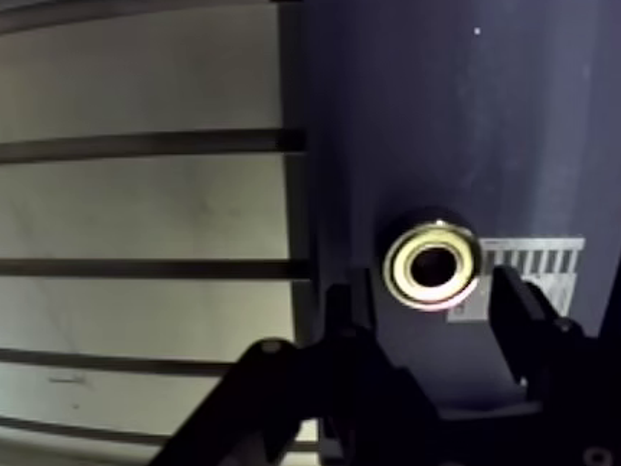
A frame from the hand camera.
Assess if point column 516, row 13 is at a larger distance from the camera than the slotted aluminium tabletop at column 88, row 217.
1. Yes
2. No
2. No
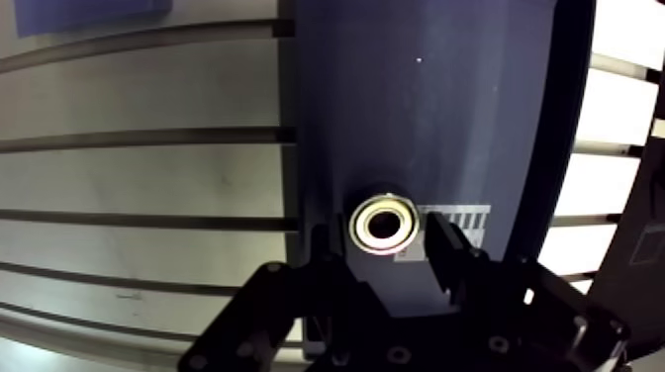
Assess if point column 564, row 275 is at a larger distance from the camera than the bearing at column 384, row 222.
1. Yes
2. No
1. Yes
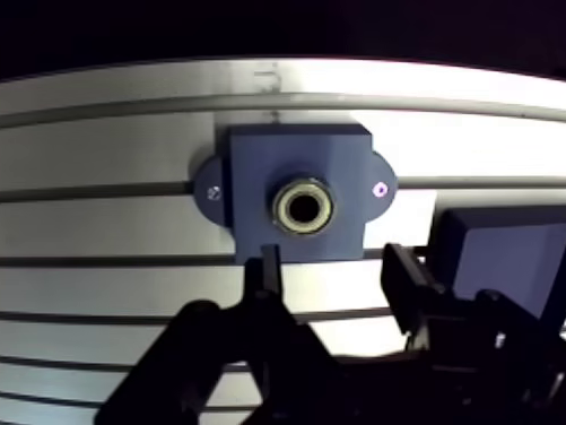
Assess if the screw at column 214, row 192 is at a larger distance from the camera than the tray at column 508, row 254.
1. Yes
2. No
2. No
